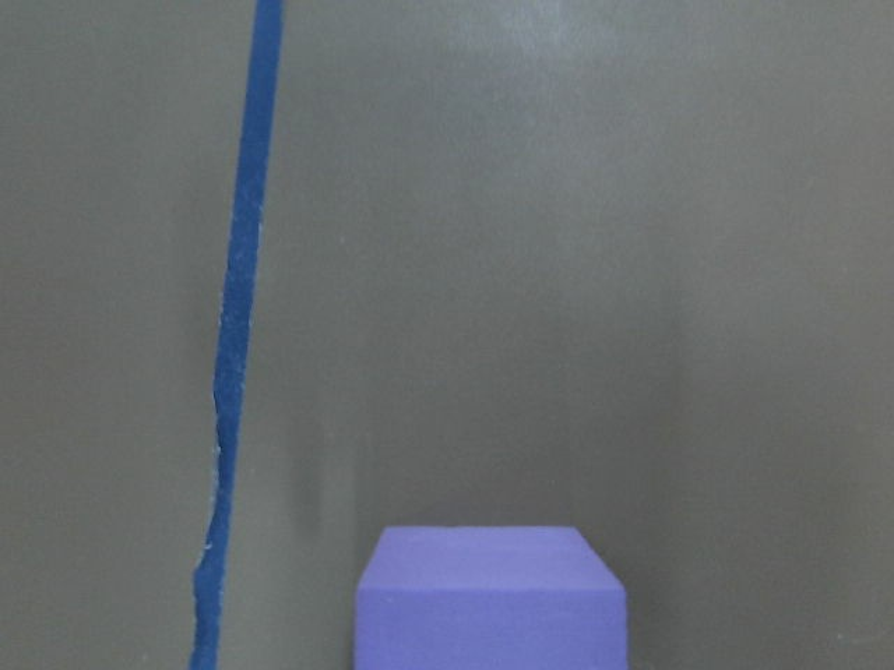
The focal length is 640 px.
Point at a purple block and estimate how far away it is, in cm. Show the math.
Location: (489, 599)
Endpoints: (355, 598), (626, 598)
Size in pixels = 626 − 355 = 271 px
True size ≈ 5.8 cm
Distance = focal length × true size ÷ size in pixels = 640 × 5.8 ÷ 271 = 13.7 cm
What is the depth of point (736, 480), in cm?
20.8
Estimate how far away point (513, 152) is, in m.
0.215
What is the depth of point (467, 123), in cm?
21.5
